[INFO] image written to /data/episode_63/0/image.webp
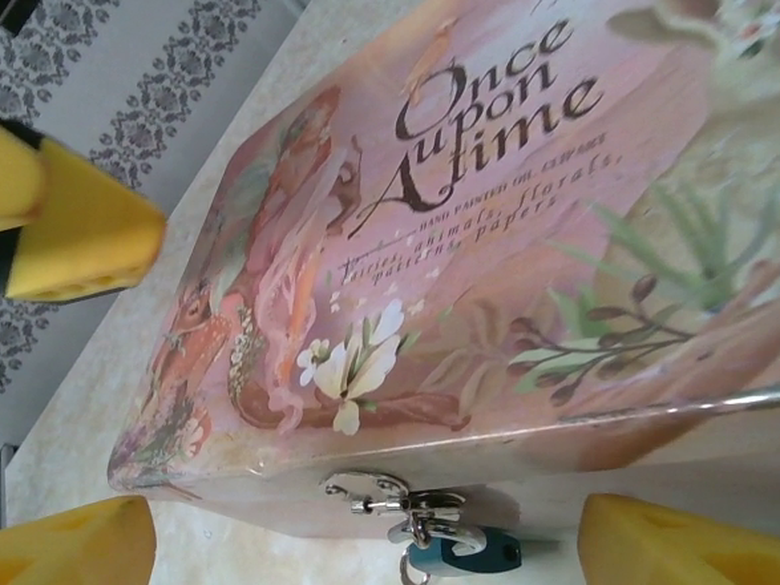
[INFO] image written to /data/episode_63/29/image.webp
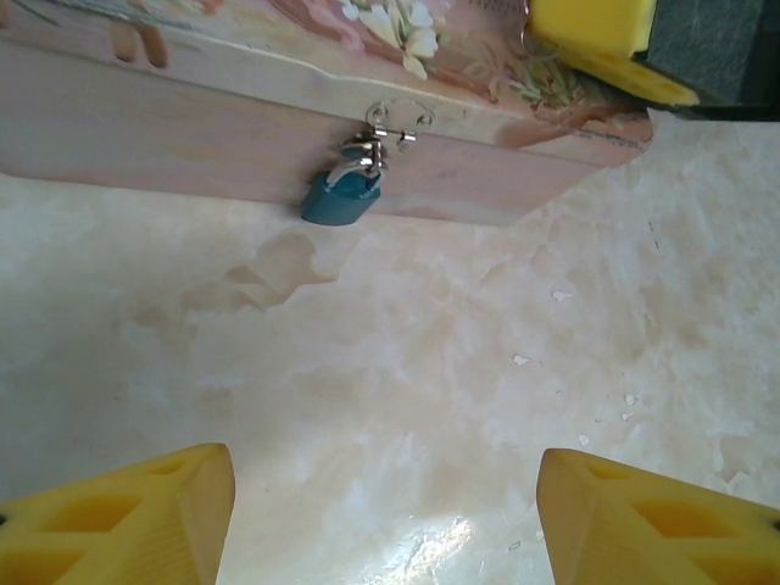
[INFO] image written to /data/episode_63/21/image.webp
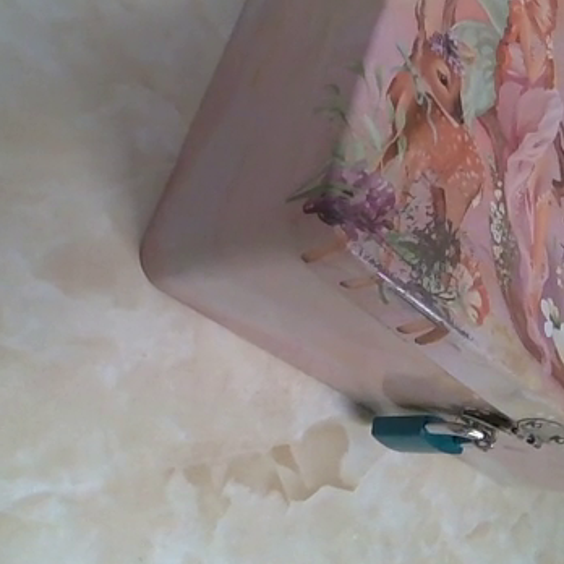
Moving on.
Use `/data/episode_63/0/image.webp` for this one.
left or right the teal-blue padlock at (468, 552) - Right
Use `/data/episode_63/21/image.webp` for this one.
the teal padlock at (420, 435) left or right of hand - Right
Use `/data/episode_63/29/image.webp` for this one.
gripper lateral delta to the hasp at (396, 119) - 0.3 cm right
